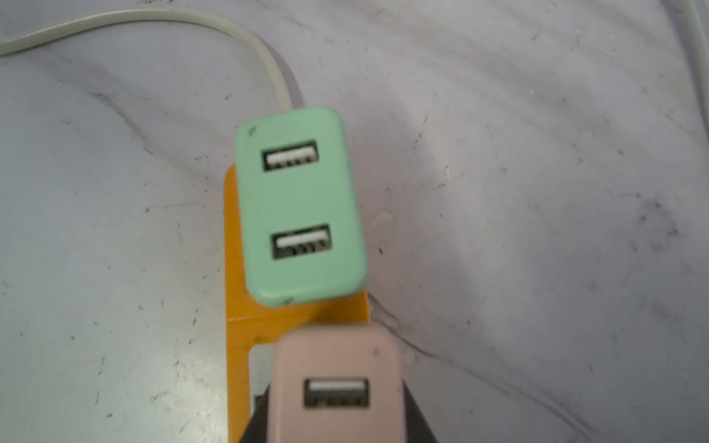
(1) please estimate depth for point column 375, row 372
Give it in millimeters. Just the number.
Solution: 59
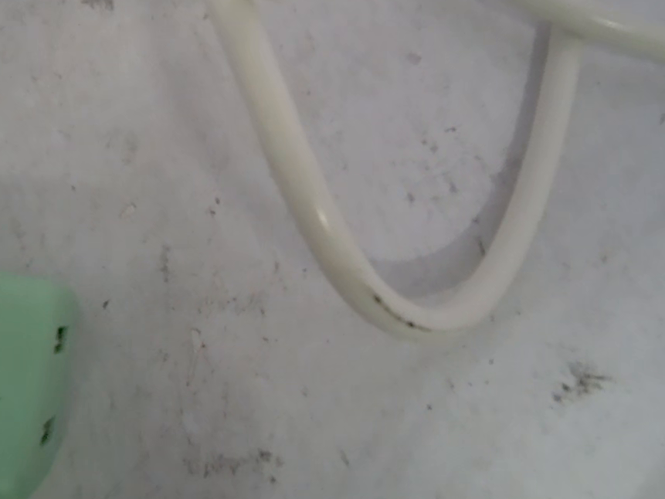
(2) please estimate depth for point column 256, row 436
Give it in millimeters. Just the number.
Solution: 120
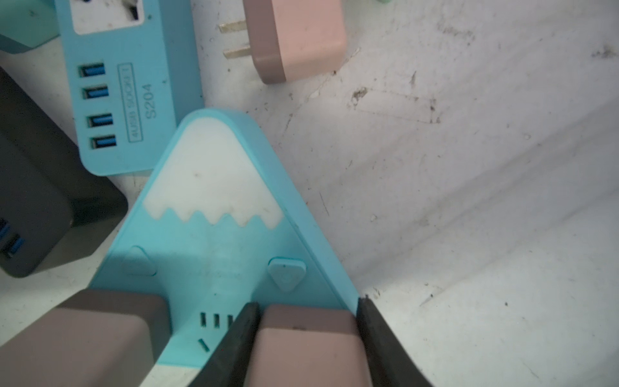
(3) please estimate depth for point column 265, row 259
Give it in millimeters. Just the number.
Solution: 90
